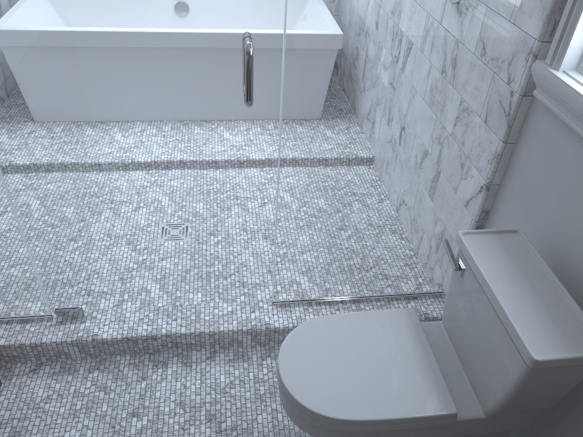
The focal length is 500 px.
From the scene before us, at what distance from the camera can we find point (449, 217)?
4.04m

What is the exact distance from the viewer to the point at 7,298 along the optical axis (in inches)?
132

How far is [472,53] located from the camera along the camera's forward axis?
395cm

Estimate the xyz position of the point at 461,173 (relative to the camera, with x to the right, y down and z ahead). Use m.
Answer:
(1.34, -0.35, 3.97)

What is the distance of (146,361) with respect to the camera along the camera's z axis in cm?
189

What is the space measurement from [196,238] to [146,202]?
48 centimetres

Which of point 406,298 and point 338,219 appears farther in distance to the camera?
point 338,219

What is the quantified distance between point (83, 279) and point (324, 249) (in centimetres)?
171

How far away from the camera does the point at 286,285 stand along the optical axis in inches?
141

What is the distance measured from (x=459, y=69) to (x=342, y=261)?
5.84 feet

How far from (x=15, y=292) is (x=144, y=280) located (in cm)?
88

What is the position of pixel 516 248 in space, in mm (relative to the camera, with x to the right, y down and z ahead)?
(625, 83, 1405)

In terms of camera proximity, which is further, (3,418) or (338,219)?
(338,219)

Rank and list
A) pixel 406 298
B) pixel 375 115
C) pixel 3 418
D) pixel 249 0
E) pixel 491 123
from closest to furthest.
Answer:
1. pixel 3 418
2. pixel 406 298
3. pixel 491 123
4. pixel 375 115
5. pixel 249 0

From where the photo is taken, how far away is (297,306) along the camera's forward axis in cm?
201

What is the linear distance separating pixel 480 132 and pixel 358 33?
164 cm

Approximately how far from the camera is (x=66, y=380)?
5.94 ft

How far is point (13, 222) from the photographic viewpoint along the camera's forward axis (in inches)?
140

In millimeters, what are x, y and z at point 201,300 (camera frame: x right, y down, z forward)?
(-598, 545, 3345)

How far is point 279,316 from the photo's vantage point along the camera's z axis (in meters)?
1.96

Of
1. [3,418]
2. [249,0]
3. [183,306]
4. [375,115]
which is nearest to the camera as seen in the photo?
[3,418]

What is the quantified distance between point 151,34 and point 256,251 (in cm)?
202

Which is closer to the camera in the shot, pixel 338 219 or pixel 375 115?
pixel 338 219
